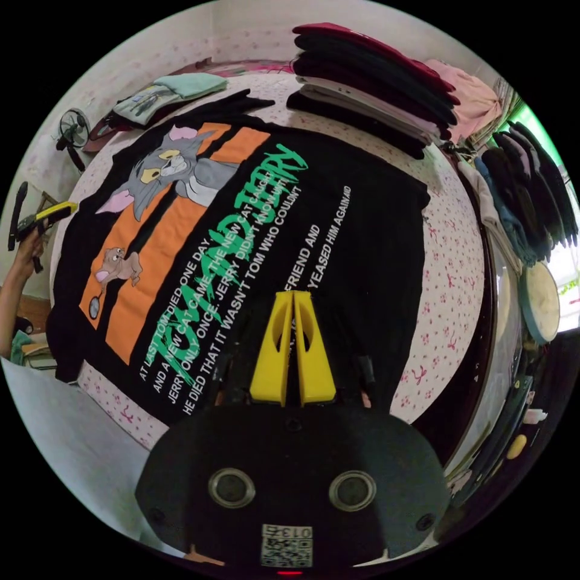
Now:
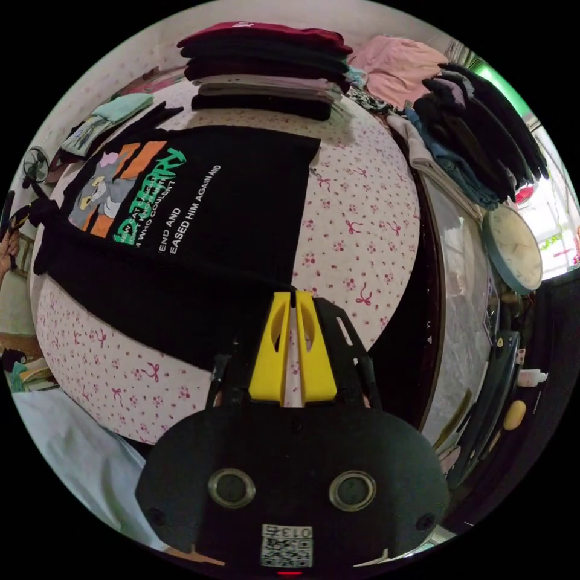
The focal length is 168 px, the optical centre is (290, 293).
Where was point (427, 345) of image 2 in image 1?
[473, 382]
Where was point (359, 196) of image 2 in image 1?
[453, 250]
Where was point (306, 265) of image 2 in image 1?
[424, 313]
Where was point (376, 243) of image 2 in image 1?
[462, 297]
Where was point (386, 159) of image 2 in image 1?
[464, 211]
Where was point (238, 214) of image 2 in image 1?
[380, 253]
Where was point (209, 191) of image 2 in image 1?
[348, 217]
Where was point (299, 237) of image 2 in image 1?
[421, 286]
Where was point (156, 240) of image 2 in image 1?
[288, 257]
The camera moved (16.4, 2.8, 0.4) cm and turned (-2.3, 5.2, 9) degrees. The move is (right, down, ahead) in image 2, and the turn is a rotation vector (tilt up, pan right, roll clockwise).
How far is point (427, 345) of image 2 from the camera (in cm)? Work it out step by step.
Same point in image 1: (473, 382)
Lens distortion: too large to triangulate
Depth by eye ≈ 24.8 cm
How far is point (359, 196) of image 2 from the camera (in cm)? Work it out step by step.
Same point in image 1: (453, 250)
Lens distortion: too large to triangulate
Depth by eye ≈ 25.7 cm
